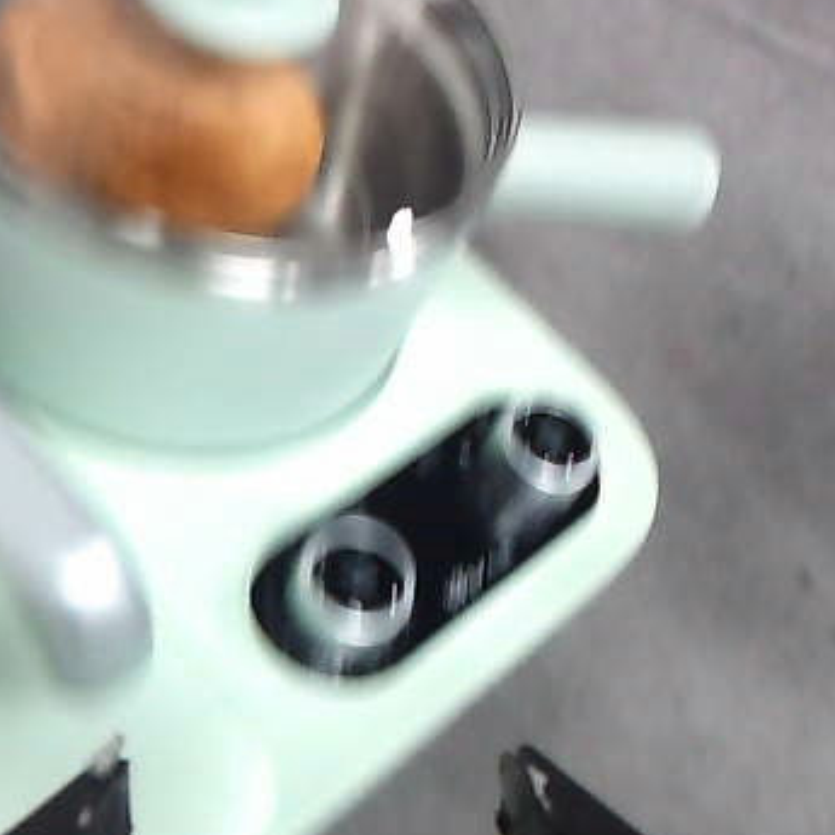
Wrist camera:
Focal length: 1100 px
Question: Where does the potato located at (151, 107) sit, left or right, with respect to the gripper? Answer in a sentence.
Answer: Pretty sure it's left.

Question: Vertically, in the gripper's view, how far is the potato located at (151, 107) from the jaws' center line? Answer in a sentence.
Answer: Offset is 72 mm up.

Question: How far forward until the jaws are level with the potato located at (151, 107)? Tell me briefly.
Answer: Approximately 190 mm.

